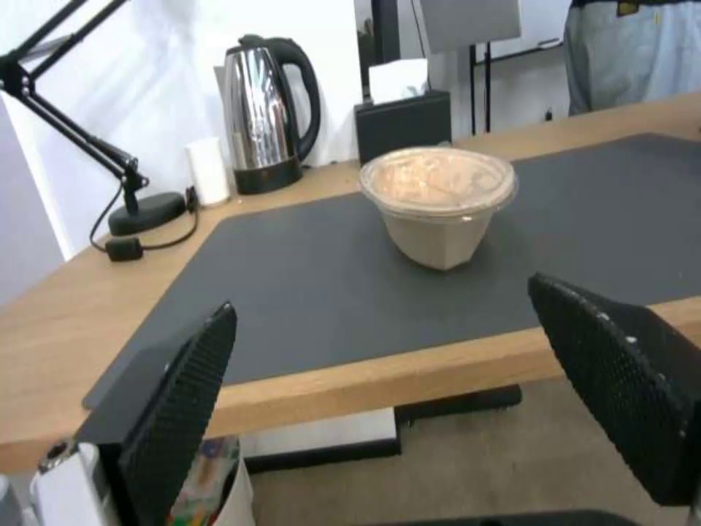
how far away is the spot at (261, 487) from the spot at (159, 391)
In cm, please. 130.2 cm
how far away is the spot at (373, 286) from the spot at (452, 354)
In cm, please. 11.6 cm
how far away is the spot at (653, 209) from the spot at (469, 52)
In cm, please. 249.8 cm
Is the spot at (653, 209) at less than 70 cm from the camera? yes
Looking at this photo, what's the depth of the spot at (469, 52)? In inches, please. 101.0 in
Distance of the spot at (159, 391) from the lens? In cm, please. 8.2 cm
